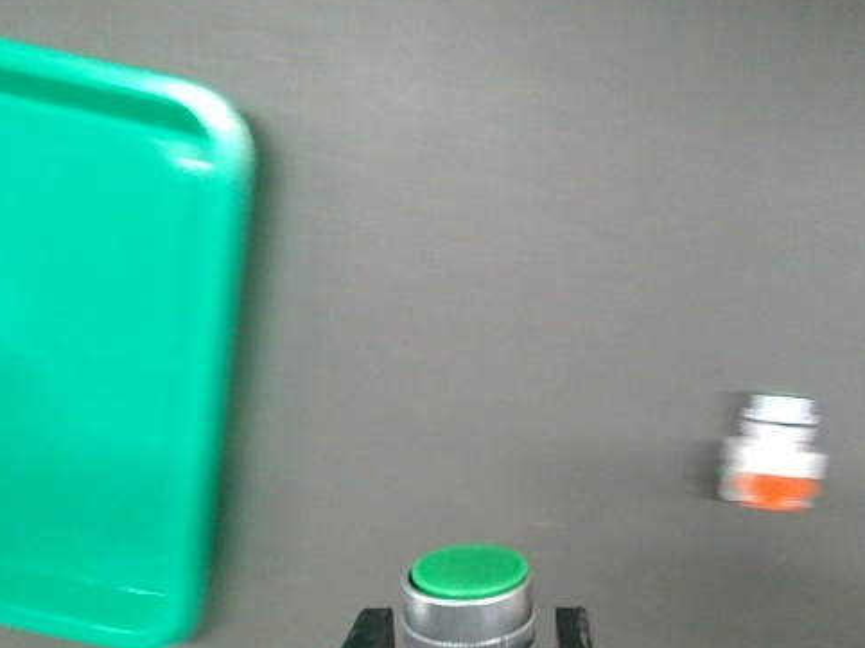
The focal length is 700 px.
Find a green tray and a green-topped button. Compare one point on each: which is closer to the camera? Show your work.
Green tray: pixel (96, 178), depth ≈ 39.1 cm
Green-topped button: pixel (463, 573), depth ≈ 14.6 cm
Comparison: 14.6 < 39.1
Closer: green-topped button
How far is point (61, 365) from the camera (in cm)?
41.3
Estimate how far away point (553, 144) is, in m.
0.377
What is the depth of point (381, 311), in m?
0.399
